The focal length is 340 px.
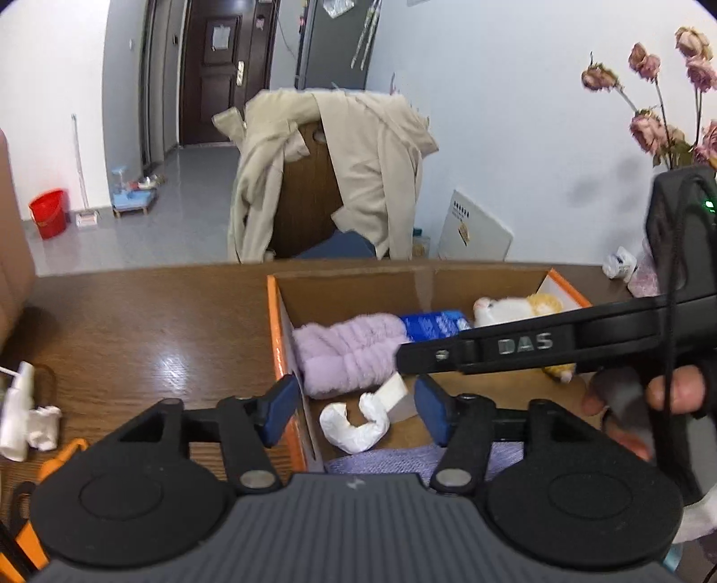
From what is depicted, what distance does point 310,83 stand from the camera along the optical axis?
7.410 feet

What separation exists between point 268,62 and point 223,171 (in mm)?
1738

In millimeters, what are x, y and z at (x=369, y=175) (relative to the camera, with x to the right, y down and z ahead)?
(32, -331, 853)

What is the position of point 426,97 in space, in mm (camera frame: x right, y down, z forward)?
(364, -1053, 1501)

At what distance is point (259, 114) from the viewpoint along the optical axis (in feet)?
2.421

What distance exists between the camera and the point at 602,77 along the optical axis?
391 mm

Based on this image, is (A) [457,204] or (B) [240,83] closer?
(A) [457,204]

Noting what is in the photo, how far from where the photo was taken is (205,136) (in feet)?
11.983

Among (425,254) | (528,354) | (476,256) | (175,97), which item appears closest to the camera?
(528,354)

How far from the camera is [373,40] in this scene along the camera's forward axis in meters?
2.074

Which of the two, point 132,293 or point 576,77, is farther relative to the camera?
point 576,77

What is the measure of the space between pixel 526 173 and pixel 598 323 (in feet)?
3.449

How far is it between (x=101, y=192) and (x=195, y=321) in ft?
8.114

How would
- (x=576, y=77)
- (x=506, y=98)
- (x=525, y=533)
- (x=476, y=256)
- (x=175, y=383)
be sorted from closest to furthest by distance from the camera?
(x=525, y=533) < (x=175, y=383) < (x=576, y=77) < (x=506, y=98) < (x=476, y=256)

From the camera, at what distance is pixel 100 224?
73.76 inches

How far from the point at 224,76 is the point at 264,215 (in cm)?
380.0

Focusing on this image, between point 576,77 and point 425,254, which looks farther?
point 425,254

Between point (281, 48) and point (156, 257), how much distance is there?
322.0cm

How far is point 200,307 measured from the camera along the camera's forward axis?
1.071 ft

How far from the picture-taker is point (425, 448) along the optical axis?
21.3 cm

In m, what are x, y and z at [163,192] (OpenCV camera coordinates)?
(-1.642, -0.906, 2.394)

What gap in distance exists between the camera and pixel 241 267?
1.298 ft

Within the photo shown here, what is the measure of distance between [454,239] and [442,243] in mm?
96
